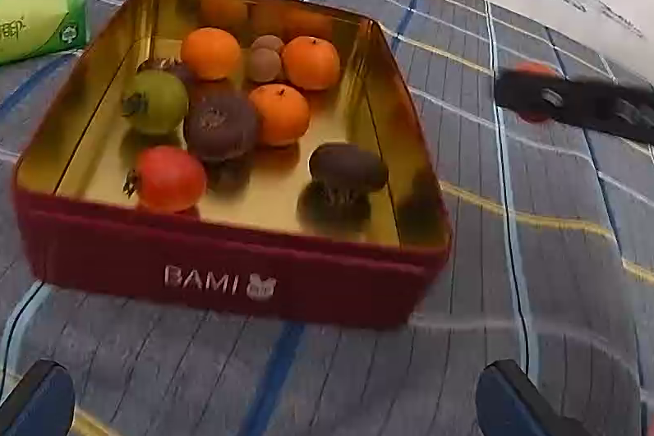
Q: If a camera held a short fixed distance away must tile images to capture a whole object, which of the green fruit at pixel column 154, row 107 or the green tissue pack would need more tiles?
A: the green tissue pack
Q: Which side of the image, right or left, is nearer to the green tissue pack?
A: left
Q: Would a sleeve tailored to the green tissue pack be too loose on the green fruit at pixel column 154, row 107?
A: yes
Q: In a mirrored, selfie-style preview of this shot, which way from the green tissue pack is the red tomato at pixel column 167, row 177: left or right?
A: left
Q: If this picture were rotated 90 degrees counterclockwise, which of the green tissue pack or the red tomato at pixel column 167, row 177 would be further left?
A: the green tissue pack
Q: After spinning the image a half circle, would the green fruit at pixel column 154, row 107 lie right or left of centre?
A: right
